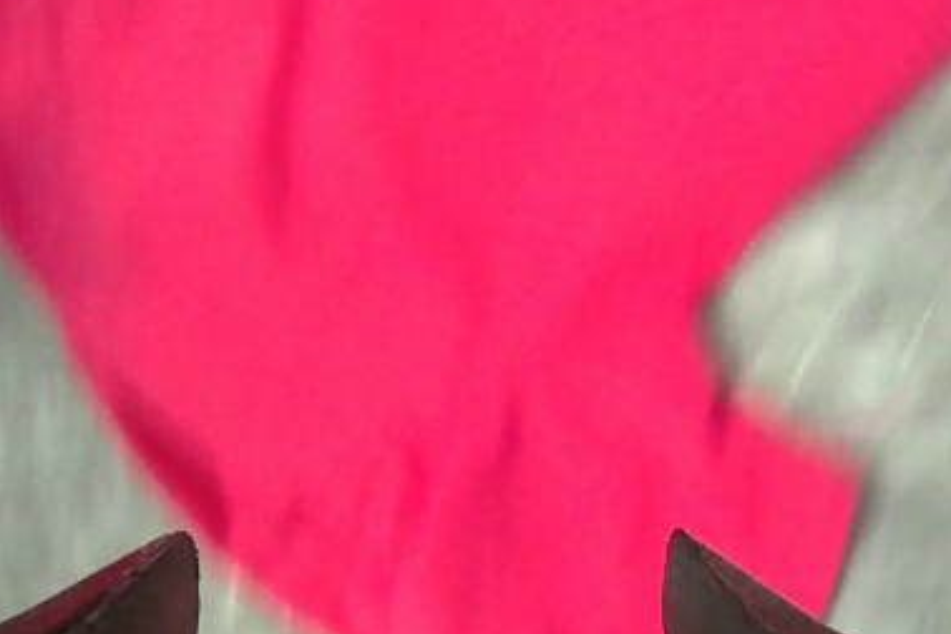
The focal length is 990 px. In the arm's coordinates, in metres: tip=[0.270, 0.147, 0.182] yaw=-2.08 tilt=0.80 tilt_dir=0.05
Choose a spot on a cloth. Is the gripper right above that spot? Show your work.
Cloth: at (376, 152)
Where the gripper would land: (720, 389)
Gap right in the picture ≈ -0.115 m
Gap up in the picture ≈ 0.071 m
Picture right, in the arm's axes = (cos(yaw), sin(yaw)) = (cos(-2.08), sin(-2.08)) = (-0.487, -0.873)
Picture up, in the arm's axes = (-sin(yaw), cos(yaw)) = (0.873, -0.487)
Move = gap right × picture right + gap up × picture up = -0.115 × (-0.487, -0.873) + 0.071 × (0.873, -0.487) = (0.118, 0.066) m
Goal = tip + move = (0.270, 0.147) + (0.118, 0.066) = (0.388, 0.213) m
Length of the move = √(0.118² + 0.066²) = 0.135 m
Lined up (within 0.02 m)? 0.135 ≥ 0.02, so no
